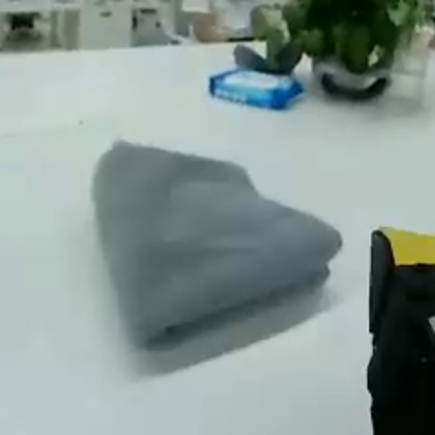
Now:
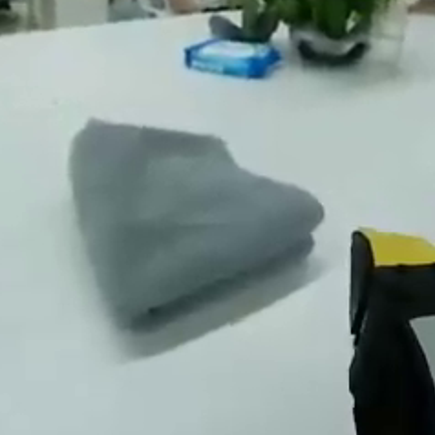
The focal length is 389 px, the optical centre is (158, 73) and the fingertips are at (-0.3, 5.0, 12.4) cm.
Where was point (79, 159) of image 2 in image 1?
[103, 180]
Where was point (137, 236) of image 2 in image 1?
[159, 257]
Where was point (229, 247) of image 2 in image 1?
[249, 272]
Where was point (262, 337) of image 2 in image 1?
[276, 360]
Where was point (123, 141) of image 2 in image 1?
[148, 164]
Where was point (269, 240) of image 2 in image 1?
[288, 267]
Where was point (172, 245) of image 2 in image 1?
[193, 267]
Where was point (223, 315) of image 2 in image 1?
[240, 338]
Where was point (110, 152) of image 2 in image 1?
[134, 174]
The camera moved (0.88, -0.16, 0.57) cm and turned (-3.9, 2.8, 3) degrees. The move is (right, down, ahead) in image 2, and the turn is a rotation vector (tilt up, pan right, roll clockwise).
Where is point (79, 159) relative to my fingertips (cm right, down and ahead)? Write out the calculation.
In image 1: (103, 180)
Lens distortion: too large to triangulate
Depth ≈ 31.6 cm
Right of the camera ≈ -6.6 cm
Down from the camera ≈ 7.2 cm
Offset = (right, down, depth) − fingertips = (-6.6, 7.2, 31.6) − (-0.3, 5.0, 12.4) = (-6.3, 2.2, 19.2) cm
Would the fingertips close on that exact spot? no
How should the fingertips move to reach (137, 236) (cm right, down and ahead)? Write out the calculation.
In image 1: (159, 257)
Lens distortion: too large to triangulate
Depth ≈ 24.3 cm
Right of the camera ≈ -1.3 cm
Down from the camera ≈ 10.9 cm
Offset = (right, down, depth) − fingertips = (-1.3, 10.9, 24.3) − (-0.3, 5.0, 12.4) = (-1.0, 5.9, 11.9) cm
Would the fingertips close on that exact spot? no
